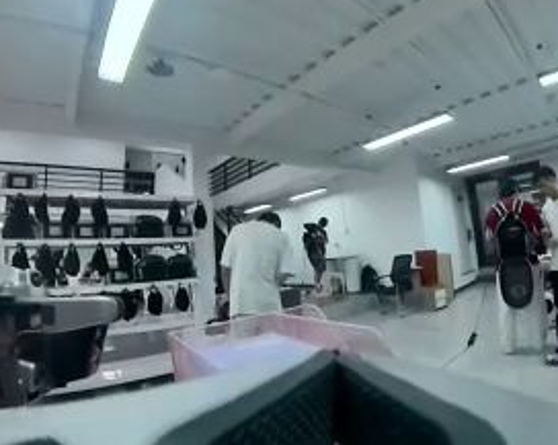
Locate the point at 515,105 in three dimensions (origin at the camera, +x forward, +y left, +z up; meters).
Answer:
(3.267, -3.182, 1.611)

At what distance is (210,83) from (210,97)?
305 millimetres

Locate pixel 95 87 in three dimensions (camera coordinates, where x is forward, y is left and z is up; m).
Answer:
(2.824, 1.876, 1.305)

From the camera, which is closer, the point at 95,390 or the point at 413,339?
the point at 95,390

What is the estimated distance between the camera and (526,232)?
2143 mm

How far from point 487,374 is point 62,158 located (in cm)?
917.3

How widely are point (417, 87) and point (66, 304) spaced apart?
364.3 centimetres

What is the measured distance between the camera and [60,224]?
8.774 ft

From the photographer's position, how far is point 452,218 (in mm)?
5249

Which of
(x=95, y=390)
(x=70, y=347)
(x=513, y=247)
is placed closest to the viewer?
(x=70, y=347)

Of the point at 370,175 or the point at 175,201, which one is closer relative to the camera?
the point at 175,201

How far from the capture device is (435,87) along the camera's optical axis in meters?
3.02

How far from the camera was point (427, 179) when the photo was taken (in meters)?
4.95

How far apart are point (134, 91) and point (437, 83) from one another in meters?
3.25

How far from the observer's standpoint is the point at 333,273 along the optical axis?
5974mm

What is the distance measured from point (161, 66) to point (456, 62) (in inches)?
105.24

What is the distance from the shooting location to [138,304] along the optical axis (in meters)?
2.98

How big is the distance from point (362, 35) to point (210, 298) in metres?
3.09

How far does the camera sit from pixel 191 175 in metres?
3.85

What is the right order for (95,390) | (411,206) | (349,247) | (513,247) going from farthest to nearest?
1. (349,247)
2. (411,206)
3. (95,390)
4. (513,247)

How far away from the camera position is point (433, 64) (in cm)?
258.2

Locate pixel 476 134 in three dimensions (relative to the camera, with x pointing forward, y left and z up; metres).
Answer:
(4.405, -3.302, 1.500)

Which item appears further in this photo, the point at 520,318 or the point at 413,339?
the point at 413,339
